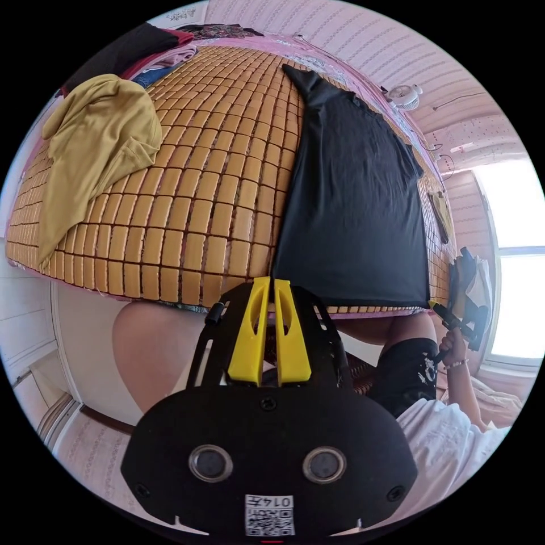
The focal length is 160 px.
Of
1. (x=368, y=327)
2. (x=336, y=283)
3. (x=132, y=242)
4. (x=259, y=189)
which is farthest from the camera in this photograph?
(x=368, y=327)

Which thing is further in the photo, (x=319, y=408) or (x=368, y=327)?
(x=368, y=327)

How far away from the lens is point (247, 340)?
0.244 ft

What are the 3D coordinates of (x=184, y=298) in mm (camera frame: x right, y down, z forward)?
(-99, 22, 159)

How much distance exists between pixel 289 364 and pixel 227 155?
229mm

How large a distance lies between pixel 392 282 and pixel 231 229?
313 millimetres

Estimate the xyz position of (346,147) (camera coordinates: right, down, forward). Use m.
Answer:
(0.147, -0.268, 0.242)

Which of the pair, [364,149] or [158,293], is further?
[364,149]

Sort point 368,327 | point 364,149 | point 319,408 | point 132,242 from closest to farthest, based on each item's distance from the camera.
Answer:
point 319,408
point 132,242
point 364,149
point 368,327

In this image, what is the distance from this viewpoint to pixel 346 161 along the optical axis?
0.778 ft

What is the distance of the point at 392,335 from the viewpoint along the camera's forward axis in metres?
0.43

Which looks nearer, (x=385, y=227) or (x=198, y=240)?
(x=198, y=240)

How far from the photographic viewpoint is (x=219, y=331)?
3.06 inches

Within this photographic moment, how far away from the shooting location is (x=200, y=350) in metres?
0.07

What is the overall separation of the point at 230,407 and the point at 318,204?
0.766ft

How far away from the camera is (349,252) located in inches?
8.98

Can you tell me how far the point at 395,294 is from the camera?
11.14 inches

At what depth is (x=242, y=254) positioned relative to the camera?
0.17 m

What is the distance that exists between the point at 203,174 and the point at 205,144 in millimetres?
52

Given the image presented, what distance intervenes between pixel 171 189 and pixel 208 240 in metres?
0.08

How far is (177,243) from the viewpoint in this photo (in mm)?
148

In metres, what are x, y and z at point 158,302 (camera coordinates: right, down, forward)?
(-0.137, 0.029, 0.158)

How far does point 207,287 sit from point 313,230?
0.15 metres
